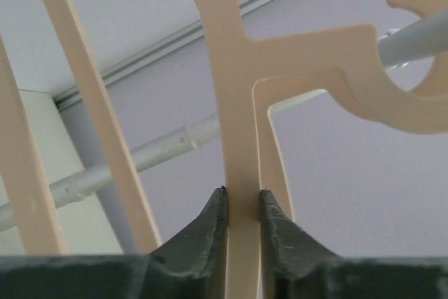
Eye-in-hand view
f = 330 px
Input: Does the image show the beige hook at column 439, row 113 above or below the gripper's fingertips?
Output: above
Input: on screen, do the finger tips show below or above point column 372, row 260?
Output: above
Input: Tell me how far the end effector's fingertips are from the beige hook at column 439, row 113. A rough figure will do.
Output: 0.09 metres
